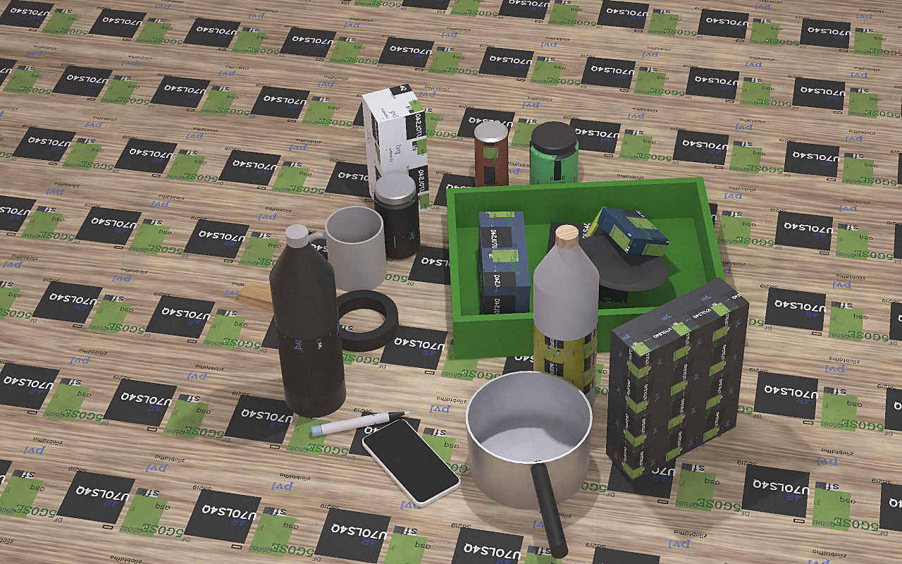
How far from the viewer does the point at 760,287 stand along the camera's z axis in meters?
2.731

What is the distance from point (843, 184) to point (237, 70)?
1067 millimetres

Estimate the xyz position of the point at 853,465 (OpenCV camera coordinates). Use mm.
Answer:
(548, 250, 2463)

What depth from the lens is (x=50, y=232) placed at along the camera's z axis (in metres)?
2.876

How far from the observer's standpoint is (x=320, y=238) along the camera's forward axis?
8.939ft

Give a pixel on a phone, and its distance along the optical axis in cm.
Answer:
(411, 462), 248.1 cm

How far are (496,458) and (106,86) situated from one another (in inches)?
46.46

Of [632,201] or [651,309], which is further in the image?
[632,201]

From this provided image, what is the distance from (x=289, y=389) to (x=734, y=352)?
62.2cm

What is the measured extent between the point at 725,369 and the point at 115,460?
0.849m

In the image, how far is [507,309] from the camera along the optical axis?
2630 millimetres

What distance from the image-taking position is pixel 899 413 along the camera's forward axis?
2532 millimetres

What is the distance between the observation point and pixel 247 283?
9.012 feet

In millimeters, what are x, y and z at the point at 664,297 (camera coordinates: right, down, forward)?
(322, 23, 2717)

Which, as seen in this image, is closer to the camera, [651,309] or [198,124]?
[651,309]

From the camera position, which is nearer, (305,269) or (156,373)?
(305,269)

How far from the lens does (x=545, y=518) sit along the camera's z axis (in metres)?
2.269

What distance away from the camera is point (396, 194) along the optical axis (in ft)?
8.927
